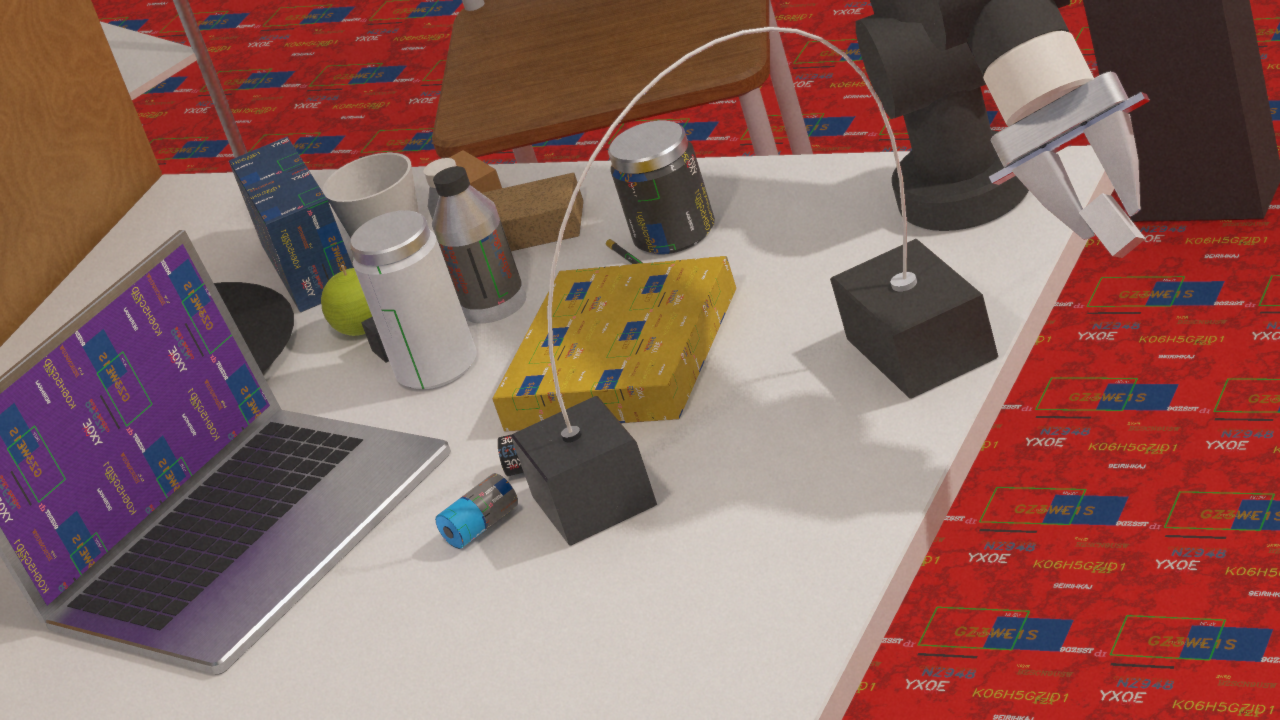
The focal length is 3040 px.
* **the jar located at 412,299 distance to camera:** 2.59 meters
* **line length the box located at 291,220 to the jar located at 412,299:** 0.24 meters
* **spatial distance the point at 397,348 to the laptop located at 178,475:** 0.22 meters
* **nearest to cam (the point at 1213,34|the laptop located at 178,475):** the laptop located at 178,475
